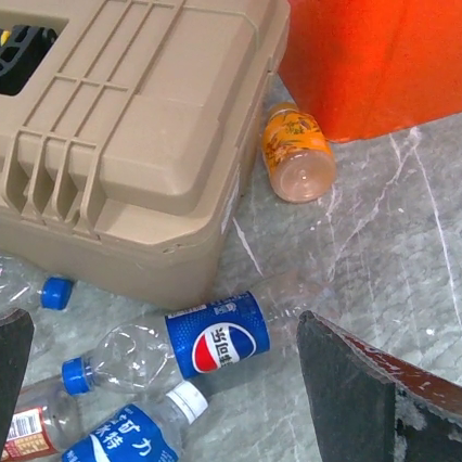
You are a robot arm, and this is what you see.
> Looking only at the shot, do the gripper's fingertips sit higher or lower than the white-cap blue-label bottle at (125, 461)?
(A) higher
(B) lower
A
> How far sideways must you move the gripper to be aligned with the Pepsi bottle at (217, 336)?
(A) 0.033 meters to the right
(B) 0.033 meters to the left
A
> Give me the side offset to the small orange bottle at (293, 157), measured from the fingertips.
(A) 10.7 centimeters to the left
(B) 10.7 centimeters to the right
B
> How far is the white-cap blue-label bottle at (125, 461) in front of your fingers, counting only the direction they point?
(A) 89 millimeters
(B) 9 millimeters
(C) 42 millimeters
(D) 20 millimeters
D
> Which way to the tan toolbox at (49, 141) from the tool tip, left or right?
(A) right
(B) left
B
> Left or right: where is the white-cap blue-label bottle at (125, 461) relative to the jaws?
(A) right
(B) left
B
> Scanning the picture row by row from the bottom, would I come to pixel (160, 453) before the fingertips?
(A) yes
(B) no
A
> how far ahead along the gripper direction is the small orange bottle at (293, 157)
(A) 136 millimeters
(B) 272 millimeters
B
